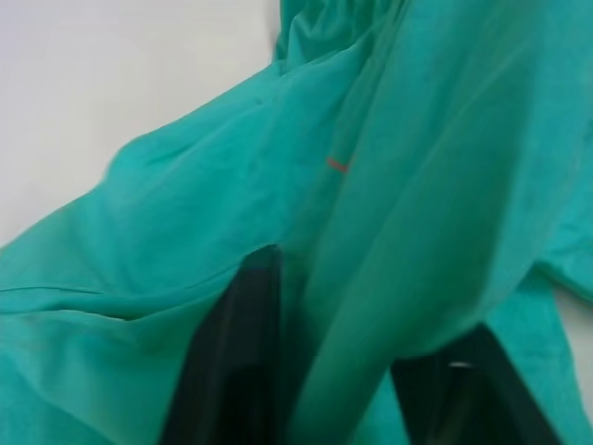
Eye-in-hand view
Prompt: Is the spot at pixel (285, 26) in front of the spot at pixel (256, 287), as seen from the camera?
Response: No

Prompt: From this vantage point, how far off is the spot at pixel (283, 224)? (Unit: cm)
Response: 11.0 centimeters

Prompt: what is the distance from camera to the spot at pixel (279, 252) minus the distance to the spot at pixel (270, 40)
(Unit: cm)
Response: -12.1 centimeters

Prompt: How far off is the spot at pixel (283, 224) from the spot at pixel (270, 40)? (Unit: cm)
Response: 13.7 centimeters

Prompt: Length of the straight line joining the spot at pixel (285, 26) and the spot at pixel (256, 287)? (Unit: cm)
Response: 16.4 centimeters

